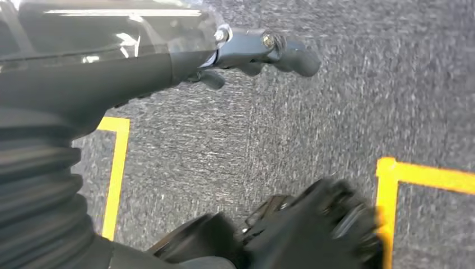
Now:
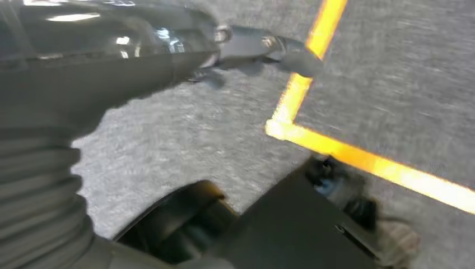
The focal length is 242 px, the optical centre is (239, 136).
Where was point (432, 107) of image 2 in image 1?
[405, 149]
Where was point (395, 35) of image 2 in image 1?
[378, 77]
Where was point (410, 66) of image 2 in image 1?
[389, 108]
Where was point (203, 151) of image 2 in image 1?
[184, 167]
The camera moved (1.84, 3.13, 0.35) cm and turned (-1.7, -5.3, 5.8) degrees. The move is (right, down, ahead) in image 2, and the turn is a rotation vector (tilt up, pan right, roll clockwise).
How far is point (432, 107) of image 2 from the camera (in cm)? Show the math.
Same point in image 1: (405, 149)
Lens distortion: small
With the camera's turn undone = (405, 149) rotated by (1.7, 5.3, -5.8) degrees = (440, 123)
Parallax in y = 123 - 107 = 16 px
Pixels from centre = 123 - 136 = -13 px
Depth = (focal length * move down - pixels from centre * move ahead) / parallax = (242 * 3.13 - (-13) * 0.35) / 16 = (757.46 - (-4.55)) / 16 = 762.01 / 16 = 47.6 cm
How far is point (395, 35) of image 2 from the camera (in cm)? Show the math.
Same point in image 1: (378, 77)
Lens distortion: small
With the camera's turn undone = (378, 77) rotated by (1.7, 5.3, -5.8) degrees = (403, 50)
Parallax in y = 50 - 35 = 15 px
Pixels from centre = 50 - 136 = -86 px
Depth = (focal length * move down - pixels from centre * move ahead) / parallax = (242 * 3.13 - (-86) * 0.35) / 15 = (757.46 - (-30.1)) / 15 = 787.56 / 15 = 52.5 cm
